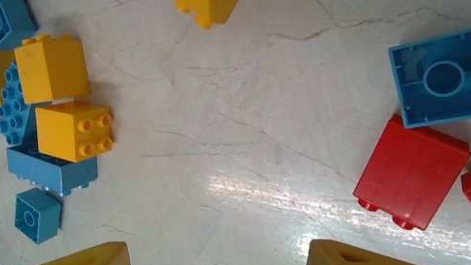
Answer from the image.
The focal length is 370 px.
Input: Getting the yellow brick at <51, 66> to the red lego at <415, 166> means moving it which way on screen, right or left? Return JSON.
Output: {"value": "right"}
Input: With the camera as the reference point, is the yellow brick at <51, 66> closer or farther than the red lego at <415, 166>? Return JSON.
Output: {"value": "farther"}
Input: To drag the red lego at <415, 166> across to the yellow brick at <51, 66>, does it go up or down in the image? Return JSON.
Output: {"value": "up"}
